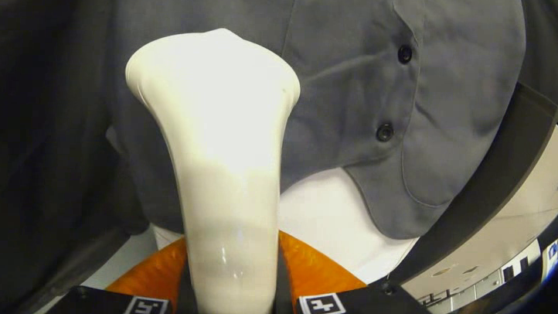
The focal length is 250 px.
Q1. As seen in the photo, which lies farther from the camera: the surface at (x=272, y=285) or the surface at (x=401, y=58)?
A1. surface at (x=401, y=58)

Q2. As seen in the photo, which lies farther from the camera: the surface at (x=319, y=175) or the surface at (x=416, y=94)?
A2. surface at (x=319, y=175)

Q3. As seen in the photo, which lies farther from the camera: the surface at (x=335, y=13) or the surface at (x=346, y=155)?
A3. surface at (x=346, y=155)

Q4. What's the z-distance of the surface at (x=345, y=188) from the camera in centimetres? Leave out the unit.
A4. 23.9

